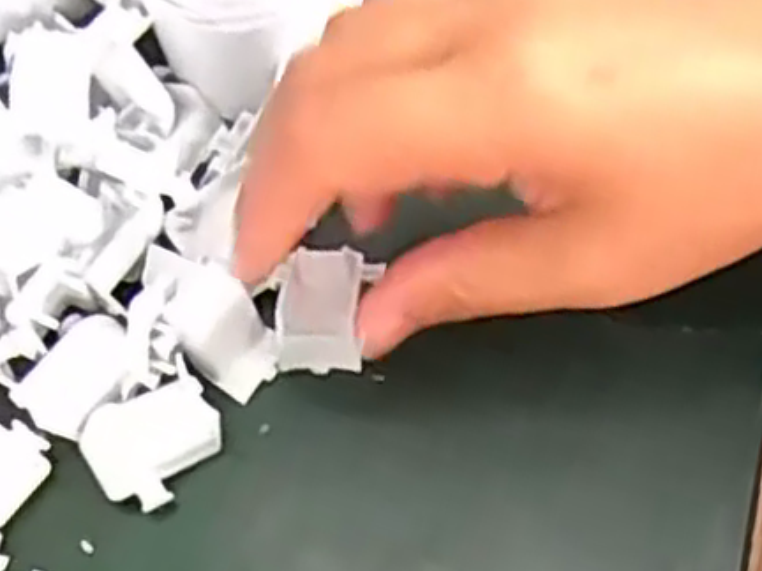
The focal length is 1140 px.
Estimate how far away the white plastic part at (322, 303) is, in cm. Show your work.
Opposite edges: (326, 250), (326, 375)
Actual size: about 3.3 cm
Size in the image = 375 - 250 = 125 px
Depth = focal length * actual size / size in the image = 1140 * 3.3 / 125 = 30.1 cm
